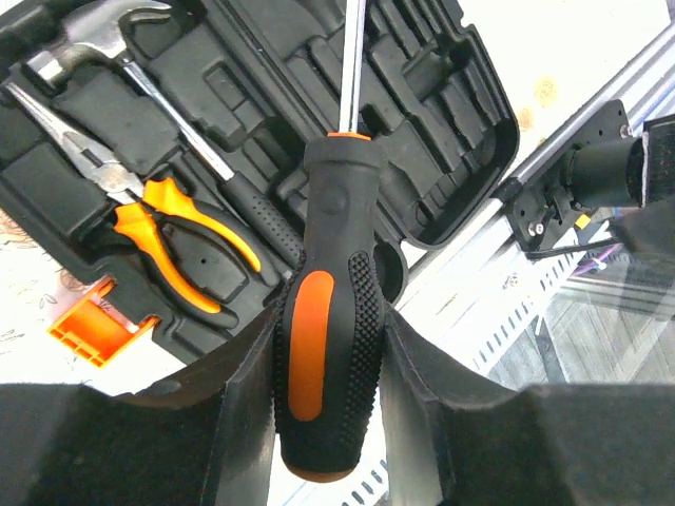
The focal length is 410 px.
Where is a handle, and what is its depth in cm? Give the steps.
Location: (249, 200)
Opposite edges: (253, 228), (276, 209)
Apparent size = √((276 − 253)² + (228 − 209)²) = 30 px
Real size ≈ 1.8 cm
Depth = focal length × real size / apparent size = 410 × 1.8 / 30 = 24.6 cm
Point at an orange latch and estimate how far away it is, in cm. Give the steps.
Location: (90, 327)
Opposite edges: (80, 301), (124, 348)
Apparent size = √((124 − 80)² + (348 − 301)²) = 64 px
Real size ≈ 3.5 cm
Depth = focal length × real size / apparent size = 410 × 3.5 / 64 = 22.4 cm
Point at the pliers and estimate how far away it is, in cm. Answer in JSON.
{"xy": [92, 158], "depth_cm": 20.5}
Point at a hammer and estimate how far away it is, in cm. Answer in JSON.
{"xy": [92, 32], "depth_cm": 19.9}
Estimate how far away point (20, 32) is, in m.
0.184
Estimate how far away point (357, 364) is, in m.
0.107
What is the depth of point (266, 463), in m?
0.101
